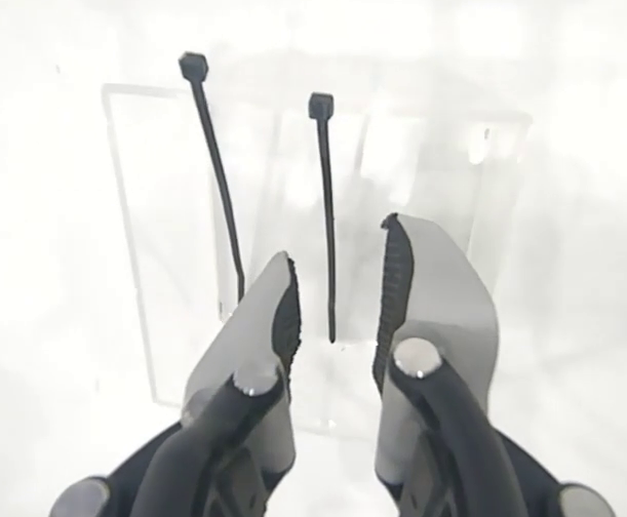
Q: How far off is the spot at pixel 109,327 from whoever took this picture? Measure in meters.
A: 0.194 m
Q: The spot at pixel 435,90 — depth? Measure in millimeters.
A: 123 mm
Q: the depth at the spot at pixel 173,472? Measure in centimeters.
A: 6.7 cm
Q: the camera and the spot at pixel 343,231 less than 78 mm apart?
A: No
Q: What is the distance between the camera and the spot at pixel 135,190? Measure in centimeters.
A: 16.2 cm
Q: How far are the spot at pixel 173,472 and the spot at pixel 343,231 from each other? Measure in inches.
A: 3.7 in
